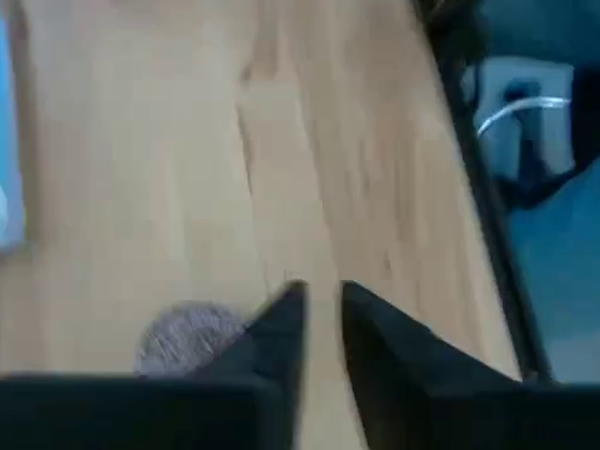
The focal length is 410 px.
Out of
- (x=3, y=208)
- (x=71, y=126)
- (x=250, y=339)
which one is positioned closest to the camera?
(x=250, y=339)

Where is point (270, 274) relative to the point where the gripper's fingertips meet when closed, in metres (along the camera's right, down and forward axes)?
(-0.022, 0.010, 0.134)

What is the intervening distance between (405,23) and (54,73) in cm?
24.2

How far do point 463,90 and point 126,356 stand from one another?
279mm

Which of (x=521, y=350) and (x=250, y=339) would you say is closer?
(x=250, y=339)

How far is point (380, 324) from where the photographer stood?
0.081 meters

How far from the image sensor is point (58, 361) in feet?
0.720

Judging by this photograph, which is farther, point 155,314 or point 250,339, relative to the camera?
point 155,314

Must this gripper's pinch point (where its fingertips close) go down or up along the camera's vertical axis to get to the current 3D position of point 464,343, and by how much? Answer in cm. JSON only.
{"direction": "down", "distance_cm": 5.2}

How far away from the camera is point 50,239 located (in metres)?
0.233

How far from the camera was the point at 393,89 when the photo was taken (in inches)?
10.98

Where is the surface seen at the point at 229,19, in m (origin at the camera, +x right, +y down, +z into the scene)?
(-0.049, -0.142, 0.276)

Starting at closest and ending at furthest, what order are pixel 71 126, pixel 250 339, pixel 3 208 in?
1. pixel 250 339
2. pixel 3 208
3. pixel 71 126

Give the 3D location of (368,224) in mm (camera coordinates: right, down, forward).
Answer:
(42, 0, 258)

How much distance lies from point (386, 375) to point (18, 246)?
9.75 inches

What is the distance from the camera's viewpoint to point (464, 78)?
294 mm

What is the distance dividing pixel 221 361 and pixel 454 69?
286 mm

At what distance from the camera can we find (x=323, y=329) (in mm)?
241

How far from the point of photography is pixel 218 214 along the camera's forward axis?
248 millimetres

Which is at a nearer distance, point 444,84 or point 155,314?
point 155,314

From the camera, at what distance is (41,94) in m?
0.252

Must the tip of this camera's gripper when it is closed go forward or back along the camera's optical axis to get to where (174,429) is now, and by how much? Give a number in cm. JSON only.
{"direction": "back", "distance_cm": 7.5}

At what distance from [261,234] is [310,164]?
0.055m

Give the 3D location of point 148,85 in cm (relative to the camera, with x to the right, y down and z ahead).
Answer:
(-10.0, -9.2, 26.0)

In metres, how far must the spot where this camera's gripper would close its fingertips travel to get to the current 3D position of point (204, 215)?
0.153

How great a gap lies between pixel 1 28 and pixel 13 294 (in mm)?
162

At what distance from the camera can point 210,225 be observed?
0.246 metres
